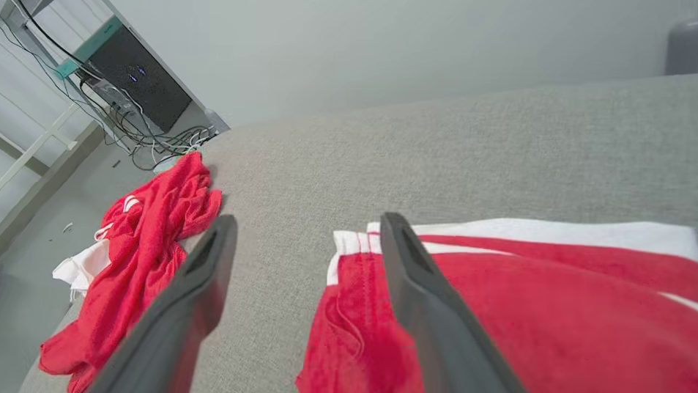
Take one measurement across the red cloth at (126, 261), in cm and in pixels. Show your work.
Actual size ≈ 25.5 cm
Edges: (48, 372), (201, 158)
Apparent size = √((201 - 48)² + (372 - 158)²) = 263 px
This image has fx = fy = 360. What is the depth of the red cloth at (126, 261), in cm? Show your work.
Distance = focal length × actual size / apparent size = 360 × 25.5 / 263 = 34.9 cm
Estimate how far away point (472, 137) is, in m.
0.275
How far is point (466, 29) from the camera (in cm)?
50.6
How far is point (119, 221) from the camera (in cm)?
42.1
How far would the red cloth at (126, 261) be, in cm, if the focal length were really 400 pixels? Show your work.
Distance = focal length × actual size / apparent size = 400 × 25.5 / 263 = 38.8 cm
